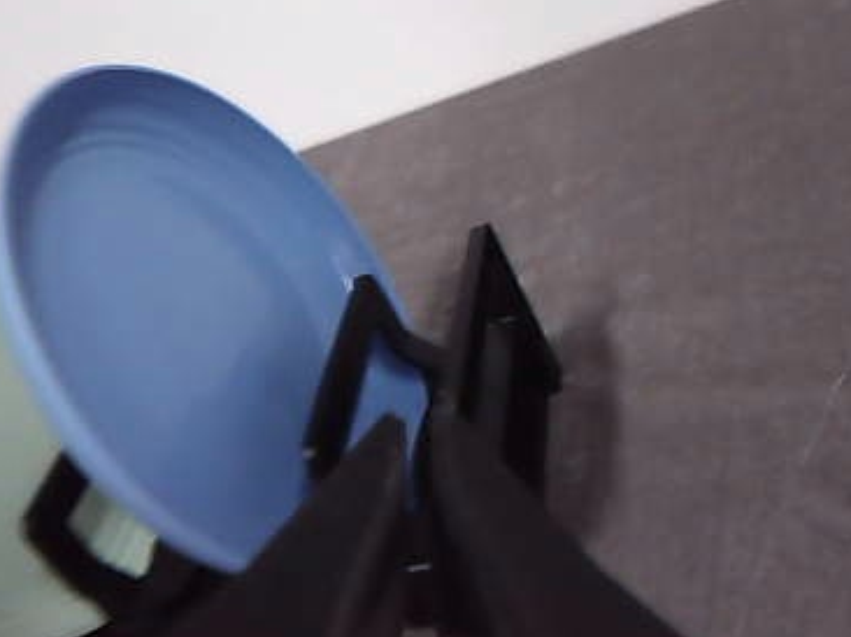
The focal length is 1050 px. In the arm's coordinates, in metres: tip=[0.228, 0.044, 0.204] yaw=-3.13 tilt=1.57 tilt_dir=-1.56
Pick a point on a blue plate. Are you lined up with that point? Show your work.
Blue plate: at (173, 305)
Going straight down, the gripper lands: below the picture
Offset right in the picture ≈ -0.123 m
Offset up in the picture ≈ 0.232 m
Picture right, in the arm's axes = (cos(yaw), sin(yaw)) = (cos(-3.13), sin(-3.13)) = (-1.000, -0.012)
Picture up, in the arm's axes = (-sin(yaw), cos(yaw)) = (0.012, -1.000)
Move = offset right × picture right + offset up × picture up = -0.123 × (-1.000, -0.012) + 0.232 × (0.012, -1.000) = (0.126, -0.231) m
Goal = tip + move = (0.228, 0.044) + (0.126, -0.231) = (0.354, -0.187) m
Distance to move = √(0.126² + (-0.231)²) = 0.263 m
Lined up (within 0.02 m)? 0.263 ≥ 0.02, so no
